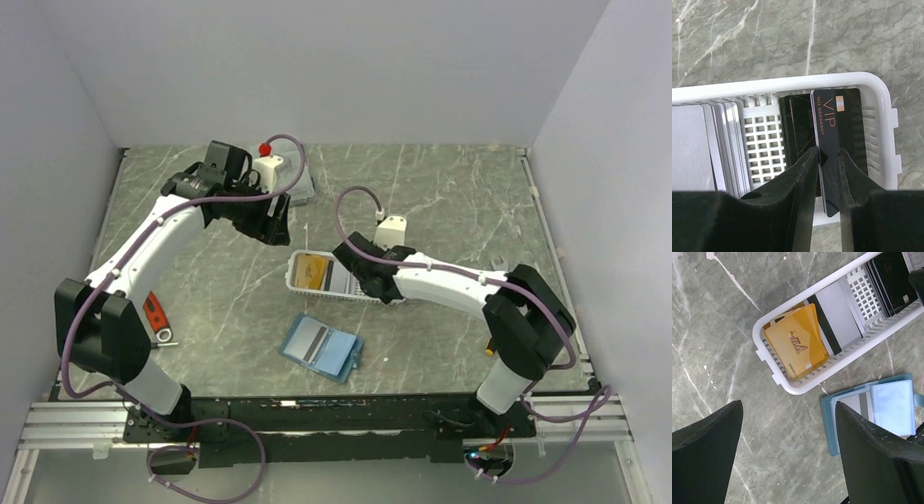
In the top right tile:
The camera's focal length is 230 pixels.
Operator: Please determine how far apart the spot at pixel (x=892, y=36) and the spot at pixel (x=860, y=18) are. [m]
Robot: 0.032 meters
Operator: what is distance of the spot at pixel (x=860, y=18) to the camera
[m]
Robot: 0.193 meters
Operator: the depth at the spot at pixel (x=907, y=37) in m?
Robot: 0.192 meters
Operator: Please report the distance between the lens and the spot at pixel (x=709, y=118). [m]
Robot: 0.190 meters
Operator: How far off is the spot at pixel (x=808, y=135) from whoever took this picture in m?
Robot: 0.184 meters
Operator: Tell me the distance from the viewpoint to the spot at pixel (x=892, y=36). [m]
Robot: 0.192 meters
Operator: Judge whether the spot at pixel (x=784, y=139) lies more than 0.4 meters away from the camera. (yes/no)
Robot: No
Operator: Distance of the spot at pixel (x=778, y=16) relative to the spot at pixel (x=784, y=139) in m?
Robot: 0.104 meters
